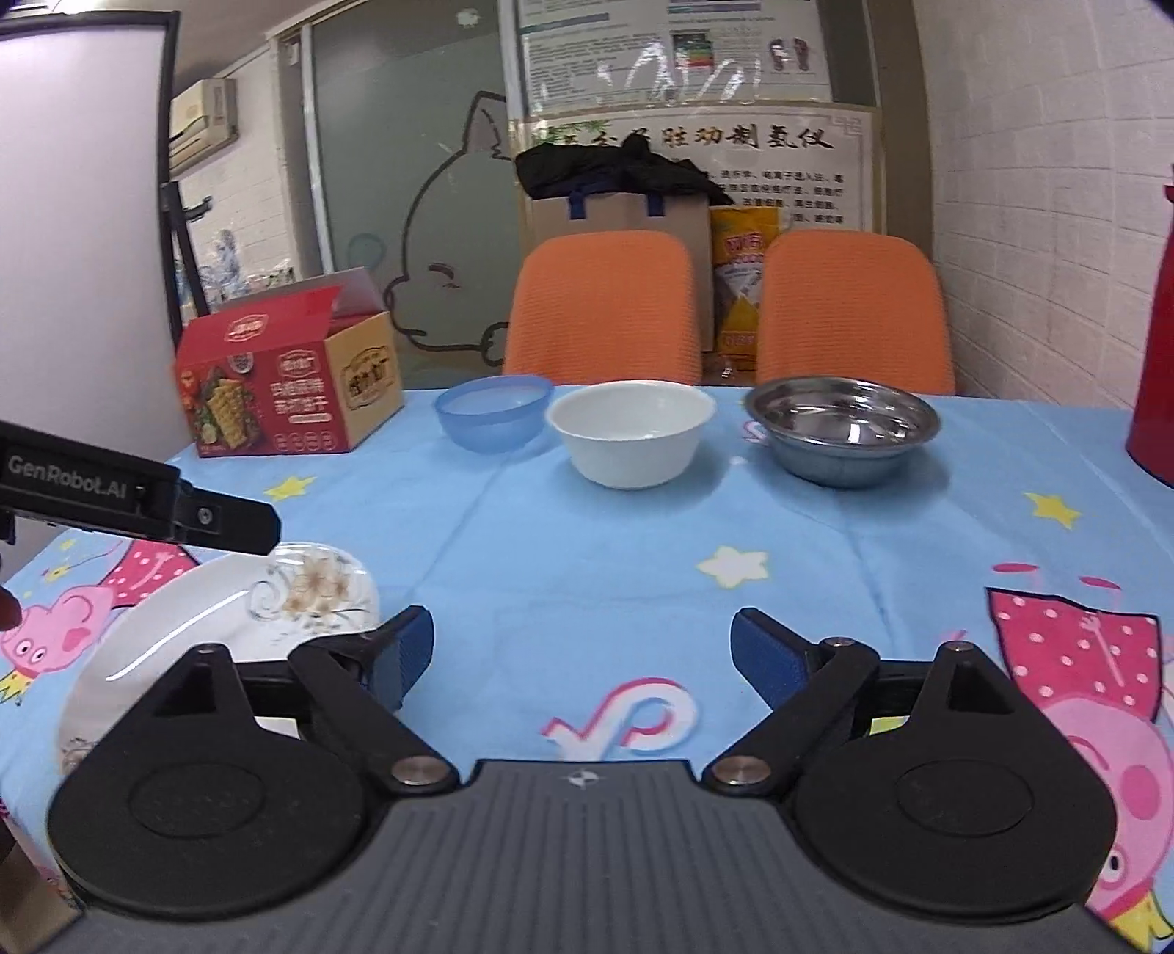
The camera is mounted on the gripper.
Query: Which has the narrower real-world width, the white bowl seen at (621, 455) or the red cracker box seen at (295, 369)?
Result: The white bowl.
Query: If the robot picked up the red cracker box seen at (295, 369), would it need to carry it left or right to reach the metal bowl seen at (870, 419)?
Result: Right.
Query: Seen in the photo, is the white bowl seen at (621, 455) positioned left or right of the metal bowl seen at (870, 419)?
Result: Left.
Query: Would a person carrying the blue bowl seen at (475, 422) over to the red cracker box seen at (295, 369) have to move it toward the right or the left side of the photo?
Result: Left.
